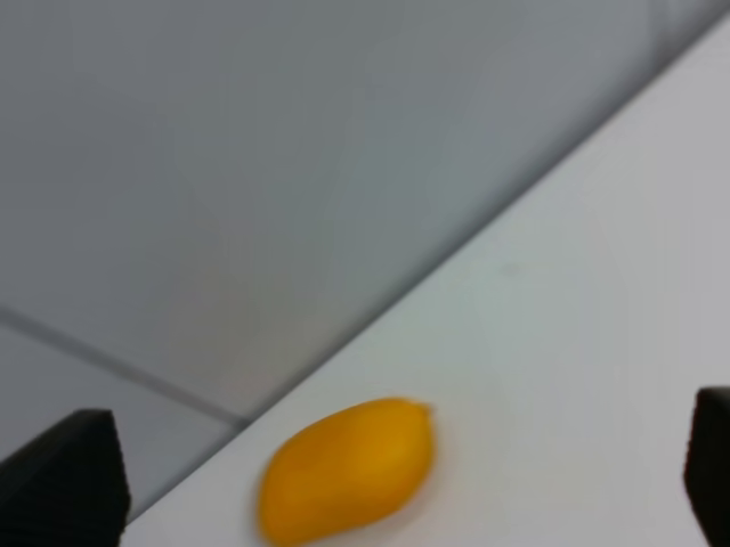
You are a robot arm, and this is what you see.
Point to the yellow mango.
Answer:
(348, 467)
Is the gap between the camera and the surface at (626, 52) smaller than 9.2 inches?
Answer:
No
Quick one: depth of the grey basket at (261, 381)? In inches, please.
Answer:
No grey basket in view, so I can't say.
